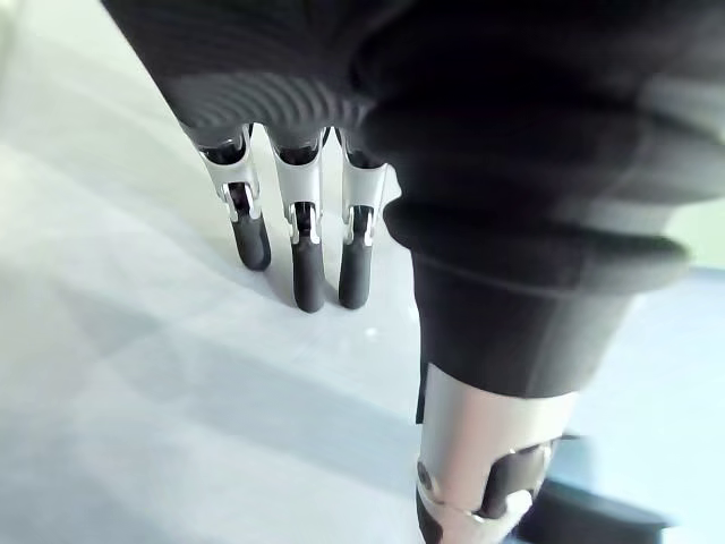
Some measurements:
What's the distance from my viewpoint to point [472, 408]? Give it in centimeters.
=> Looking through the camera, point [472, 408] is about 6.6 cm away.
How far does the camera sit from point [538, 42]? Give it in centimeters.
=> The estimated depth of point [538, 42] from the camera is 4.4 cm.
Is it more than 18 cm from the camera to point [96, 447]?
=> no
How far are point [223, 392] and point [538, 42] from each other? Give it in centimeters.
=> Between point [223, 392] and point [538, 42], the distance is 11.7 cm.
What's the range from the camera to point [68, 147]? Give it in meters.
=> Seen from the camera, point [68, 147] lies at a depth of 0.113 m.
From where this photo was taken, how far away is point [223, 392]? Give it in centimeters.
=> The camera sees point [223, 392] at a depth of 11.0 cm.
